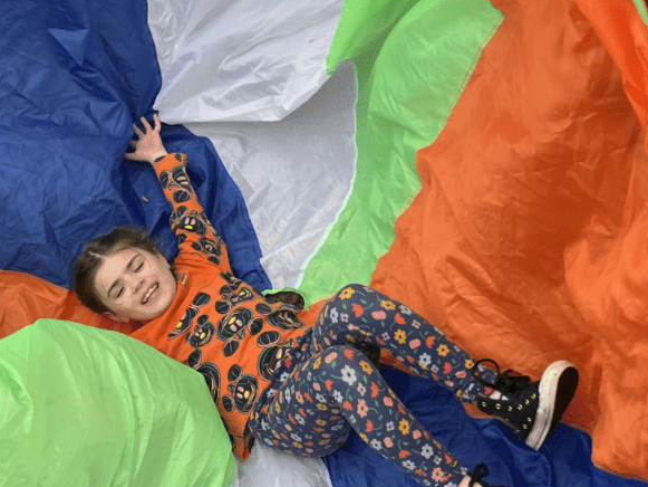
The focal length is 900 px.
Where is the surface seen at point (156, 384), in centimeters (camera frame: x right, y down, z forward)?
(-30, 25, 161)

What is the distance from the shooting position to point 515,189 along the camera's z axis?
1522 millimetres

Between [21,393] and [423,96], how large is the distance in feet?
3.12

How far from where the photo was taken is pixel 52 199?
76.7 inches

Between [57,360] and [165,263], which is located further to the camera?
[165,263]

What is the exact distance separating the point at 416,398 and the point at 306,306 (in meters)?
0.33

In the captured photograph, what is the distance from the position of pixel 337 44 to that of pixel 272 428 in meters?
0.82

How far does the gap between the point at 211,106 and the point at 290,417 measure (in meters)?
0.83

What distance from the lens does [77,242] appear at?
197 centimetres

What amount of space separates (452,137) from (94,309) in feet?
2.74

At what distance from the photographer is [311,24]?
6.80ft

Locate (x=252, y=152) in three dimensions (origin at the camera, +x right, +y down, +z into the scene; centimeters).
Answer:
(-17, -22, 214)

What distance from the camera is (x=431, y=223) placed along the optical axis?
174cm

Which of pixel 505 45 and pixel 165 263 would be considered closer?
pixel 505 45

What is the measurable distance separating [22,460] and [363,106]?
3.52 ft

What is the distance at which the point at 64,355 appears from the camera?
1.52m

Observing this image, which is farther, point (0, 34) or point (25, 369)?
point (0, 34)

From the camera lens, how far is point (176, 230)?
198cm

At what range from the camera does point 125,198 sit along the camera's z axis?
204 cm

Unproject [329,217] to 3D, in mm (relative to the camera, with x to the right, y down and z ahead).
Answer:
(12, -60, 2053)

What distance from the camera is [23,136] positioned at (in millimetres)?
1972
